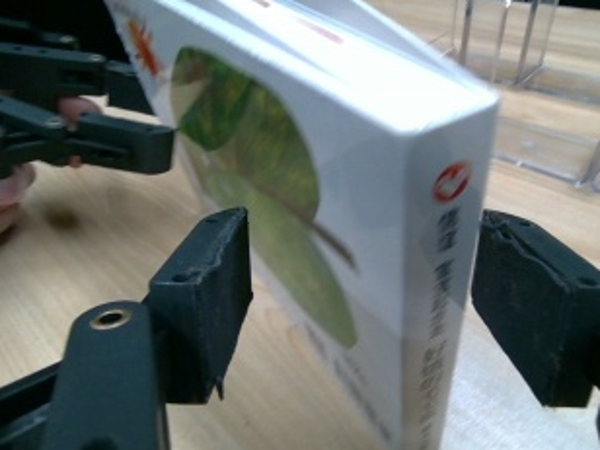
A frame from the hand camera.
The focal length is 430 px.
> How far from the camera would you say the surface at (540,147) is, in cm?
25.3 centimetres
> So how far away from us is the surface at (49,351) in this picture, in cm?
19.4 centimetres
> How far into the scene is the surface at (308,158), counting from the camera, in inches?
3.9 inches
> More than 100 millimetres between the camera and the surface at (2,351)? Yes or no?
yes
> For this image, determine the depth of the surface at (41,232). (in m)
0.261 metres
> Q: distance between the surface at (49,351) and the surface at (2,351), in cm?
2.3 centimetres
